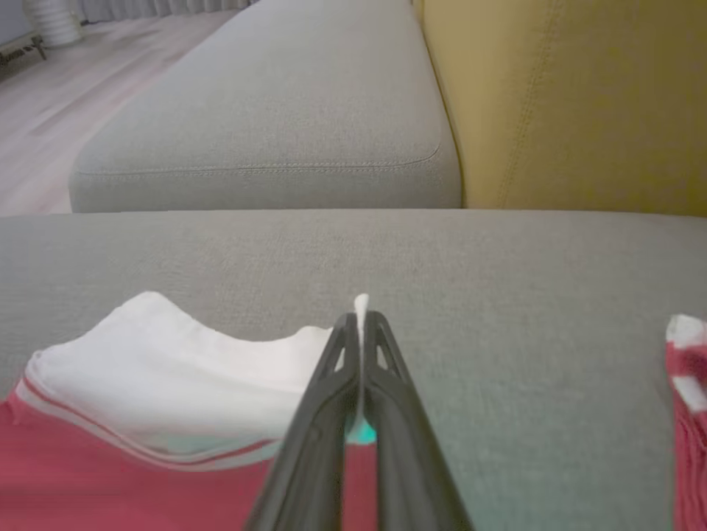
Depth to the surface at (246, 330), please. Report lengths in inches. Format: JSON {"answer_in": 8.6}
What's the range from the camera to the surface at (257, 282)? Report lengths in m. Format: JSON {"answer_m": 0.251}
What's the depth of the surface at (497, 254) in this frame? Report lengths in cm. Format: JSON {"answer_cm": 26.7}
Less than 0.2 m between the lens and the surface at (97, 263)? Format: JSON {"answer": false}
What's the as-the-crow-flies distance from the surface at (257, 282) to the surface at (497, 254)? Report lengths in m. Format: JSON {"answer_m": 0.174}
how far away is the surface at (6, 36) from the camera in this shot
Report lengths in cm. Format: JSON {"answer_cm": 221.5}
